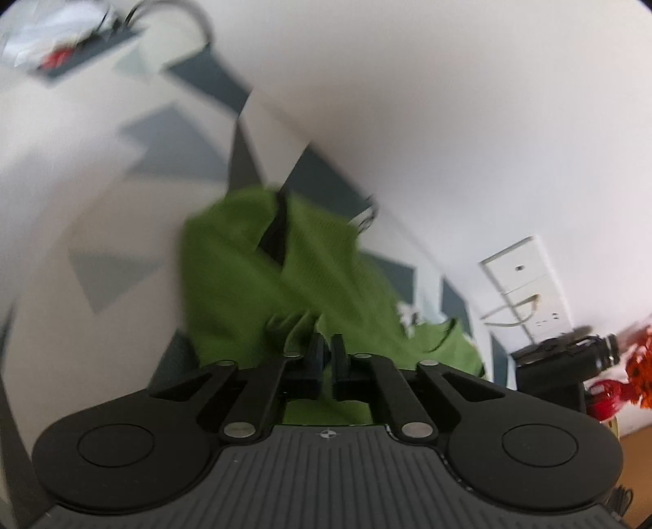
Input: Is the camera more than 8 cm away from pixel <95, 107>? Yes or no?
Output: yes
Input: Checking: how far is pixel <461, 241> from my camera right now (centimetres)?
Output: Its depth is about 39.6 cm.
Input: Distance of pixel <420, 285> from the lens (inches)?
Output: About 14.7 in from the camera.
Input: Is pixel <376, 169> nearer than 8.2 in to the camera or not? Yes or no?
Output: no
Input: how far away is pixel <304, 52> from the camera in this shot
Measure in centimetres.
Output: It's about 26.1 cm away.
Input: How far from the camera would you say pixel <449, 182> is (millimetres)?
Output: Estimated at 339 mm.
